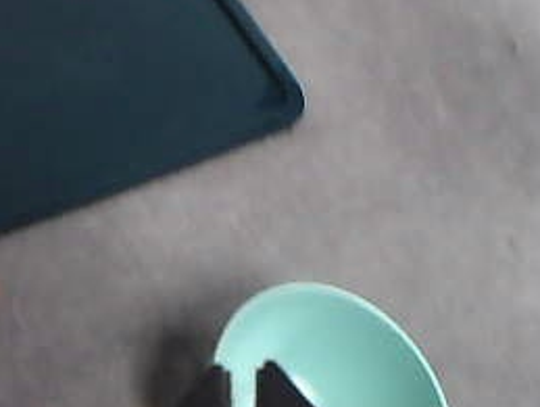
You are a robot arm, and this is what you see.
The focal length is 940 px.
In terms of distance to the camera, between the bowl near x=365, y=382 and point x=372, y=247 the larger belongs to point x=372, y=247.
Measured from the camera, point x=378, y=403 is 453 millimetres away.
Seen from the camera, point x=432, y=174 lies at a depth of 607 millimetres.
